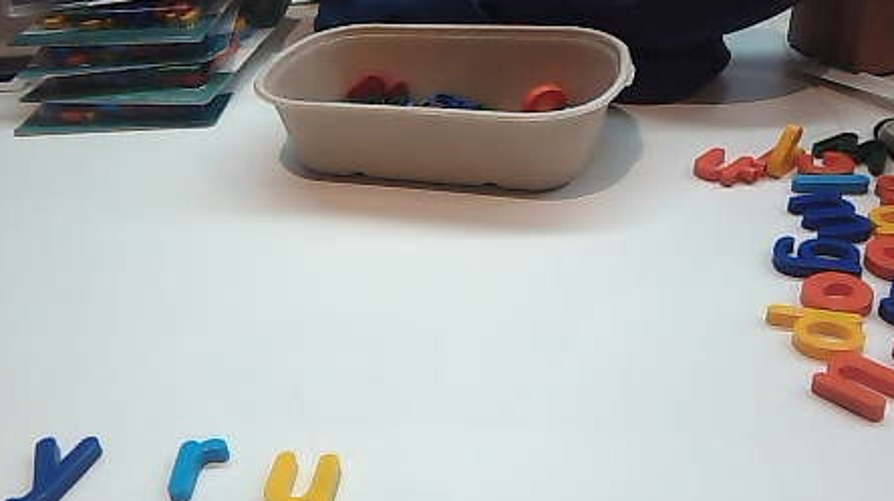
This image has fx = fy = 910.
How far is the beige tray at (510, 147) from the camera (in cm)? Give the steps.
True size ~ 16.0 cm
Edges: (272, 104), (604, 108)
Size in the image = sqrt((604 - 272)**2 + (108 - 104)**2) = 332 px
Distance from the camera = focal length * true size / size in the image = 910 * 16.0 / 332 = 43.9 cm
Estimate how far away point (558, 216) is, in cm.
42.8
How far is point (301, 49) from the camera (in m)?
0.52
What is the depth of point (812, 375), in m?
0.32
